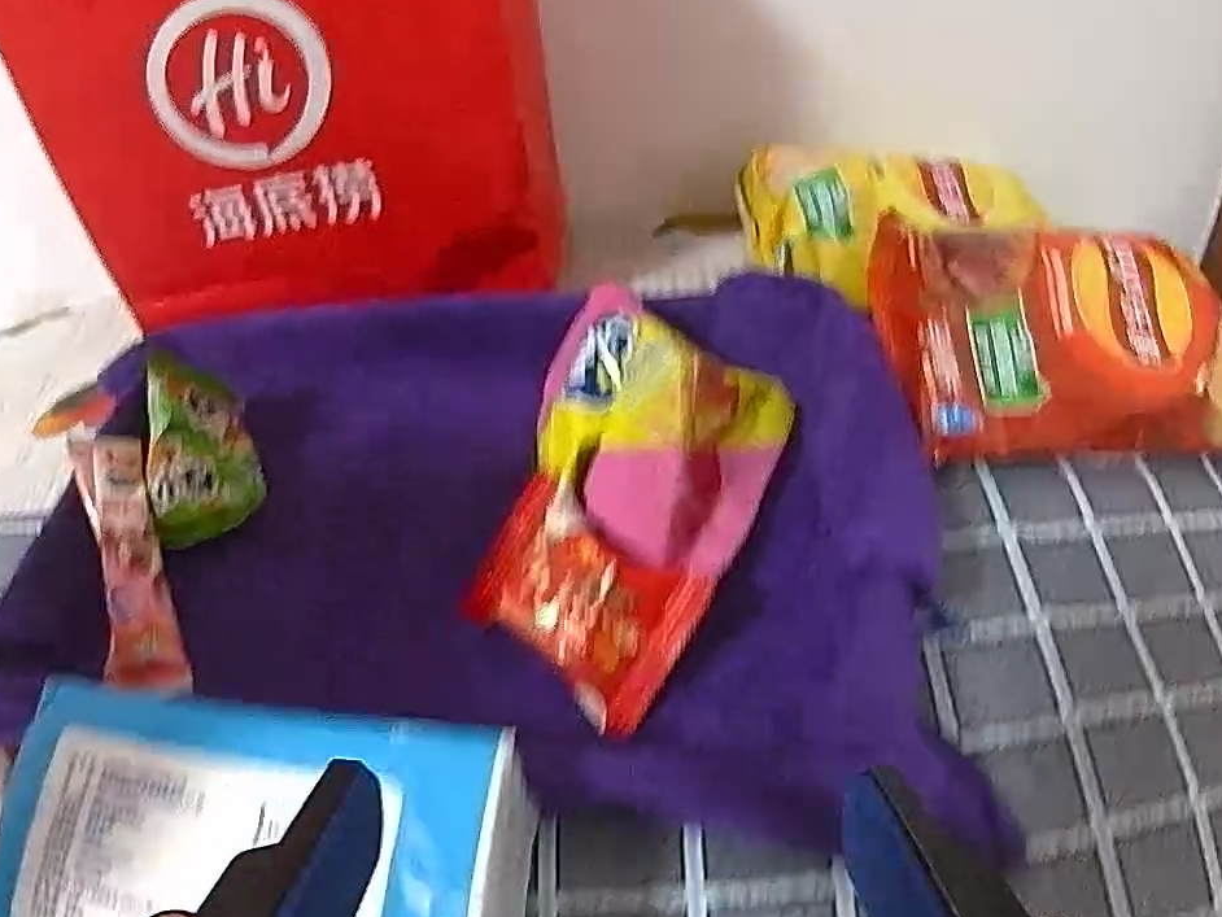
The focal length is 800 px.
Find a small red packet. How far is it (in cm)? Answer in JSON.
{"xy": [584, 608], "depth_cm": 24.2}
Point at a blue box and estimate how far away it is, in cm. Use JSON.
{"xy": [449, 865], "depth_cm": 16.9}
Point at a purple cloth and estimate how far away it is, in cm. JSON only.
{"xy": [389, 531], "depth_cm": 30.0}
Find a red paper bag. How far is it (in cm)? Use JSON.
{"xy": [299, 64], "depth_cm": 24.9}
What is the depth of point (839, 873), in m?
0.217
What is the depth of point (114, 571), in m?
0.267
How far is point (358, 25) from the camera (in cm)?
24.0
